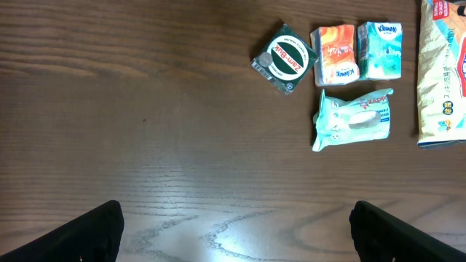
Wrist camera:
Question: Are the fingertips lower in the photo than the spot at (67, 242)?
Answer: No.

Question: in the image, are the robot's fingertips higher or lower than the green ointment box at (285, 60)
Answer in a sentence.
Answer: In the image, the robot's fingertips appear lower than the green ointment box at (285, 60).

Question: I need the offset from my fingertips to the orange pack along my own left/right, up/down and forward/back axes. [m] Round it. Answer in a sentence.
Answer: Relative to the jaws and in their own frame, the orange pack is 0.12 meters right, 0.05 meters up and 0.25 meters forward.

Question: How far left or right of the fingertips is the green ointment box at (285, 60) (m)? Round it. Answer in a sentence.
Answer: With respect to the gripper tips, the lateral displacement of the green ointment box is 0.06 meters right.

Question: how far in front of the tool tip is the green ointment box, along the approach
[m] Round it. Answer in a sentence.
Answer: To be level with the green ointment box, the gripper must still advance 0.23 meters.

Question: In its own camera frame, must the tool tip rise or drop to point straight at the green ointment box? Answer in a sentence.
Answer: For the fingers to point right at the green ointment box, the wrist-cam view says move up.

